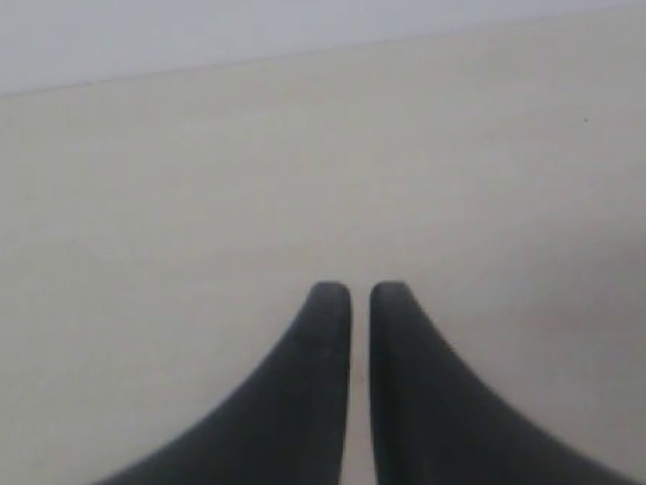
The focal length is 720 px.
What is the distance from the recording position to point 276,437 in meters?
0.072

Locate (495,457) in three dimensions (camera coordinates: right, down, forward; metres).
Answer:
(0.015, 0.019, 0.065)

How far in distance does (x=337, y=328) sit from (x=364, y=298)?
1.1 centimetres

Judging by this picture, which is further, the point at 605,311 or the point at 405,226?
the point at 405,226

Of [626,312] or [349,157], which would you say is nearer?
[626,312]

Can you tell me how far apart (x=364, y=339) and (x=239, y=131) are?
18.76 inches

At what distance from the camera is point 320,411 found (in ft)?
0.254

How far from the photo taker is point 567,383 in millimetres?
327

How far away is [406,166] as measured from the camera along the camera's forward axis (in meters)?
0.487

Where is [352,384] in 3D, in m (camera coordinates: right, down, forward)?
(0.004, 0.019, 0.102)

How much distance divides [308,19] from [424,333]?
1.891ft

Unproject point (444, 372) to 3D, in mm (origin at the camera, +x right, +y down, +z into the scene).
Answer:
(14, 15, 85)

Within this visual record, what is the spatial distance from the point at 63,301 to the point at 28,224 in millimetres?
100

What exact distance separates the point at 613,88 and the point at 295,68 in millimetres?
275

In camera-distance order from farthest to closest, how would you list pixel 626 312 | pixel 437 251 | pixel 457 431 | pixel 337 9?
1. pixel 337 9
2. pixel 437 251
3. pixel 626 312
4. pixel 457 431

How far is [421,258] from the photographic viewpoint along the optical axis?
0.410 meters

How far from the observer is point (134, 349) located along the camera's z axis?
39.8 centimetres

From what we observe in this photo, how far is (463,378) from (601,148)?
1.379 ft

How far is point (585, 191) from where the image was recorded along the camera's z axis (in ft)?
1.413

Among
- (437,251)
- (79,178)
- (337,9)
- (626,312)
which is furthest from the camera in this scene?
(337,9)

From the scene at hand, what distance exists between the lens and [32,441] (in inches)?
14.26

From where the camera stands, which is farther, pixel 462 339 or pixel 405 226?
pixel 405 226

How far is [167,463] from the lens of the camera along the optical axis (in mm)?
68
